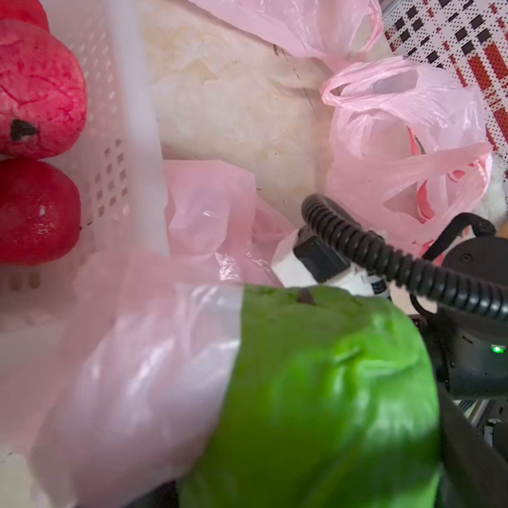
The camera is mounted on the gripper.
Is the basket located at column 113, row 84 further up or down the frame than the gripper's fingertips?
In the frame, the basket located at column 113, row 84 appears further up.
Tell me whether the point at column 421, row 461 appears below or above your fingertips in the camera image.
In the camera image, the point at column 421, row 461 is below the fingertips.
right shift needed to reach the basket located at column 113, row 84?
no
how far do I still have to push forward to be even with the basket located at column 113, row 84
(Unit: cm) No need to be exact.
Estimated 16 cm.
